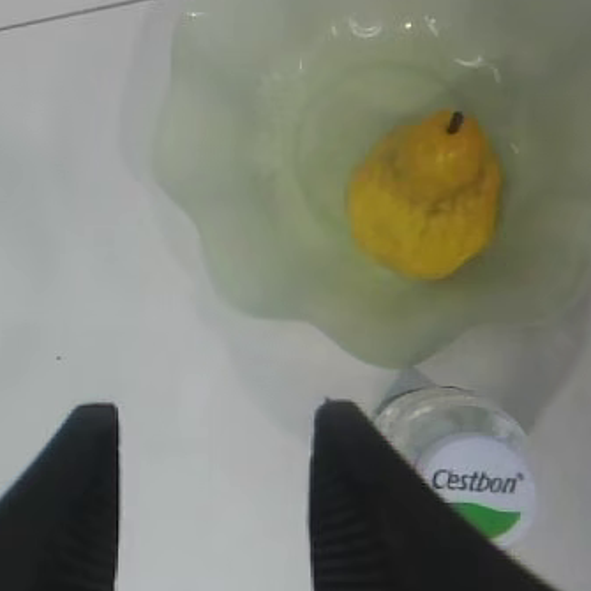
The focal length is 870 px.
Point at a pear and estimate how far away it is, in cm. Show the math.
Location: (426, 196)
Endpoints: (361, 250), (491, 150)
Span in pixels = sqrt((491 - 361)**2 + (250 - 150)**2) = 164 px
Real span ~ 7.2 cm
Depth = focal length * real span / span in pixels = 870 * 7.2 / 164 = 38.2 cm
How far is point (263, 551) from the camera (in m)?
0.413
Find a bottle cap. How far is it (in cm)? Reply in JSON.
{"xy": [475, 482], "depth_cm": 23.7}
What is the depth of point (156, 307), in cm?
44.7
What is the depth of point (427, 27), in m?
0.440
